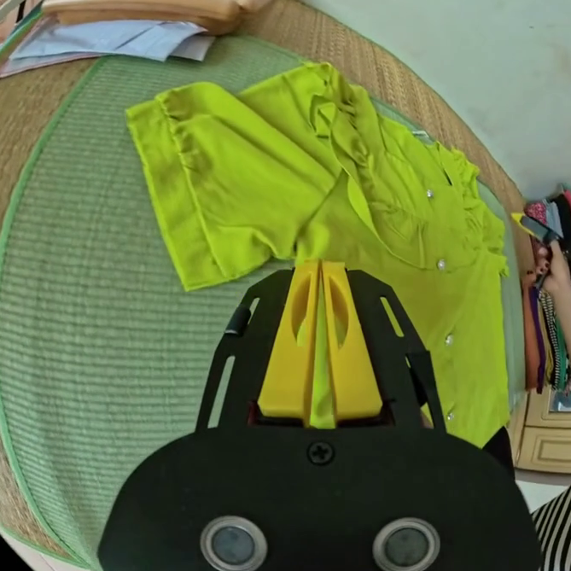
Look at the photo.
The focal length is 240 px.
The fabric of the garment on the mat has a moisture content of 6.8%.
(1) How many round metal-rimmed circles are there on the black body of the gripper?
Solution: Two
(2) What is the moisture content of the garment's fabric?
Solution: 6.8%
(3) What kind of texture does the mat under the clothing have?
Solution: The mat has a ribbed, woven texture with fine parallel lines.
(4) Does the gap between the lens and pixel (351, 485) exceed 30 millimetres? Return a boolean.
Solution: True
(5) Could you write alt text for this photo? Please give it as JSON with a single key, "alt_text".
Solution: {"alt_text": "A black and yellow gripper held over a bright yellow-green blouse lying on a green mat"}
(6) distance pixel (200, 142) and the yellow green short sleeve shirt at (352, 205)
Solution: 180 millimetres.
